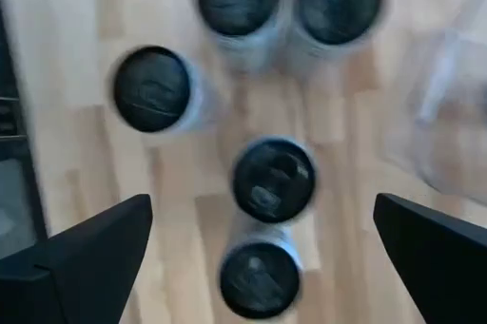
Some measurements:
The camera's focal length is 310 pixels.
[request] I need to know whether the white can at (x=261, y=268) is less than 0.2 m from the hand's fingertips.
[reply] yes
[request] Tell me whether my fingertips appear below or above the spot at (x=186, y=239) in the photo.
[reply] above
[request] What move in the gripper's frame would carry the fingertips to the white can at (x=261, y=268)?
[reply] 0.004 m right, 0.083 m down, 0.063 m forward
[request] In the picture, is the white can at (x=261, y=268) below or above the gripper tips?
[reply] below
